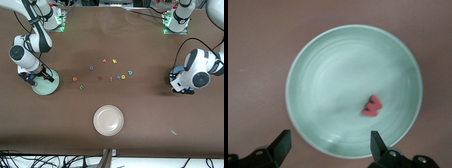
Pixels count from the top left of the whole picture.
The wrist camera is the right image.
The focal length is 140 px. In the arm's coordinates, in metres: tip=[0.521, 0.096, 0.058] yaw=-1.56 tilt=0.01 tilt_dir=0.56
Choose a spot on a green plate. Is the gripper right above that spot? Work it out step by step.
Green plate: pixel (333, 81)
Going straight down, the gripper lands at: (334, 117)
Offset right in the image ≈ 0.000 m
Offset up in the image ≈ 0.059 m
Image right, in the arm's axes = (cos(yaw), sin(yaw)) = (cos(-1.56), sin(-1.56)) = (0.011, -1.000)
Image up, in the arm's axes = (-sin(yaw), cos(yaw)) = (1.000, 0.011)
Move = offset right * image right + offset up * image up = 0.000 * (0.011, -1.000) + 0.059 * (1.000, 0.011) = (0.059, 0.001) m
New position = tip + move = (0.521, 0.096) + (0.059, 0.001) = (0.580, 0.097) m
Length of the move = sqrt(0.059^2 + 0.001^2) = 0.059 m
Lined up (within 0.02 m)? 0.059 >= 0.02, so no
